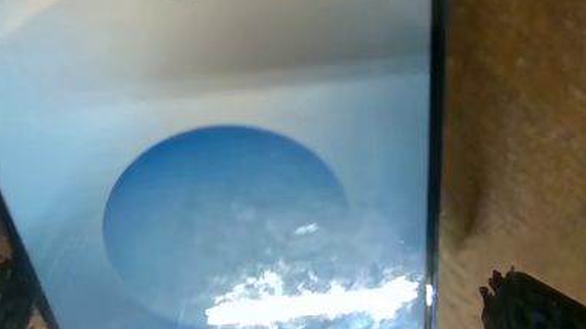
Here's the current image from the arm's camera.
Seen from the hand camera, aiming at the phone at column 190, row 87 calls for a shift up.
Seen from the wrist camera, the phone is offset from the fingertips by 1.2 cm left.
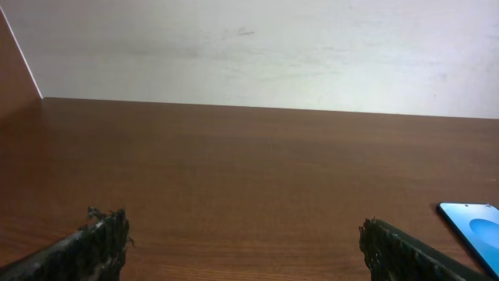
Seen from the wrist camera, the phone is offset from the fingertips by 28.5 cm right.
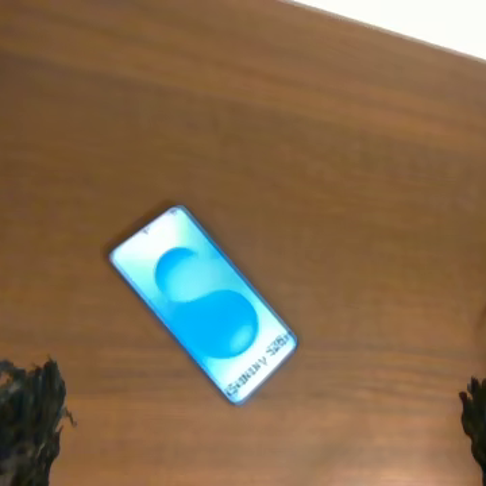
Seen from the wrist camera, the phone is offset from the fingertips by 4.1 cm left.
